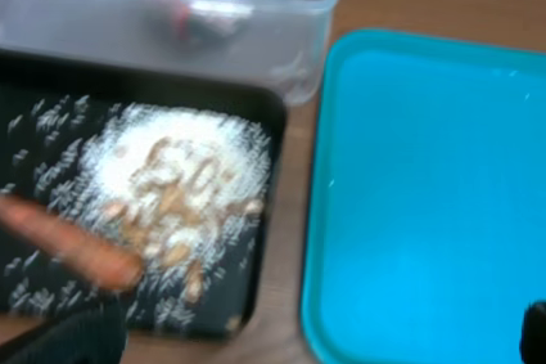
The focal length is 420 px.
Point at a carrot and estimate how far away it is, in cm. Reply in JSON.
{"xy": [99, 260], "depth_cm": 26.8}
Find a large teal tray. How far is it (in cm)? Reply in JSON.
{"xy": [524, 170], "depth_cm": 36.1}
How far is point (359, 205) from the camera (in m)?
0.331
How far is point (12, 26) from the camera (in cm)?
32.0
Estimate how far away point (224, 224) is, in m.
0.311
